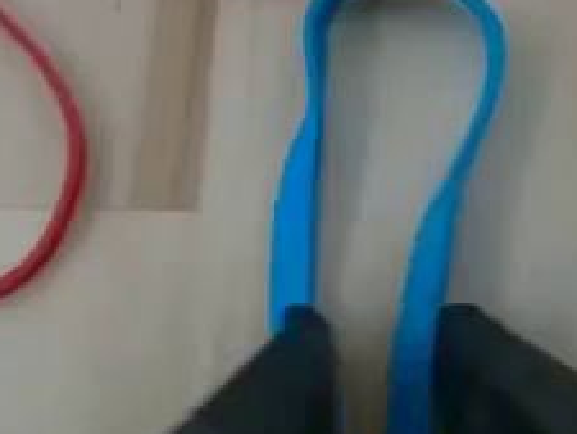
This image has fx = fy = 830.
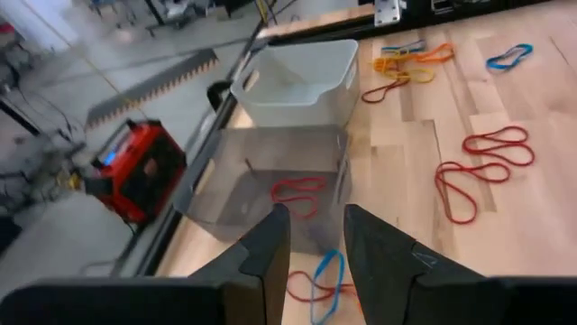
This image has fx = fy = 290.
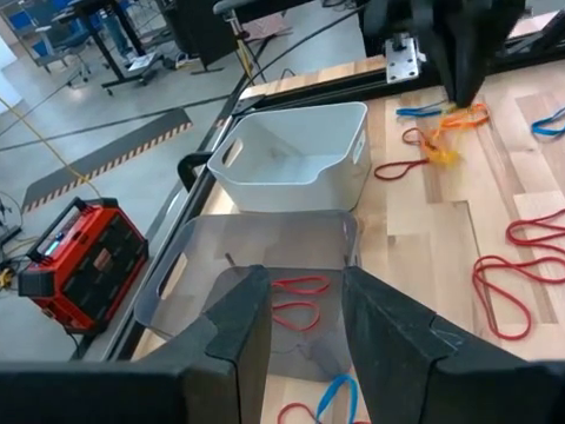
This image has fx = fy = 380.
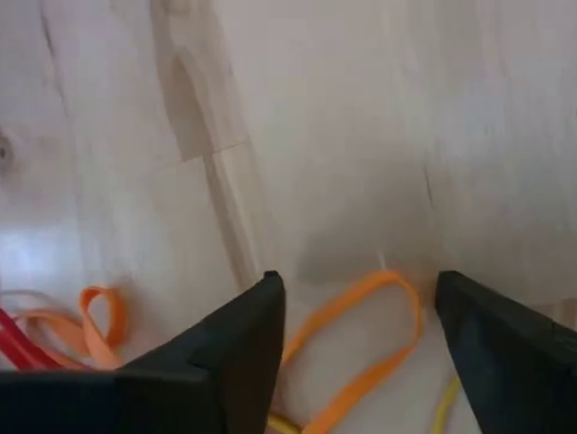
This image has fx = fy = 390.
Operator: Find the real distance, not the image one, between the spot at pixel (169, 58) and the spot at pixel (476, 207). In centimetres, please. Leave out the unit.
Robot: 9.8
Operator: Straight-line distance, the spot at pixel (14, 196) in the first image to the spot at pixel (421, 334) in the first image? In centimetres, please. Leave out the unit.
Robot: 6.2
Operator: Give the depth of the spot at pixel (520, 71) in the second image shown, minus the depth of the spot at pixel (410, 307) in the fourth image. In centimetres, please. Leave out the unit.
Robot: 31.8
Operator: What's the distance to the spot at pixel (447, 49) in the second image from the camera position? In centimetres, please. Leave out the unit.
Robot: 51.0
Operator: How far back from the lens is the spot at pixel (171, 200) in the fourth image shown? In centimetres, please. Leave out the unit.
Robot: 12.2
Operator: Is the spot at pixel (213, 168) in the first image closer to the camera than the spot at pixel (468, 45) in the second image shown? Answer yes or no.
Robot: Yes
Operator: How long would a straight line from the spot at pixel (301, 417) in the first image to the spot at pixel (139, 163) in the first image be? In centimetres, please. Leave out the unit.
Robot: 5.5
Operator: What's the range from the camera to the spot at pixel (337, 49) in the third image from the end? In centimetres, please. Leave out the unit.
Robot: 48.6
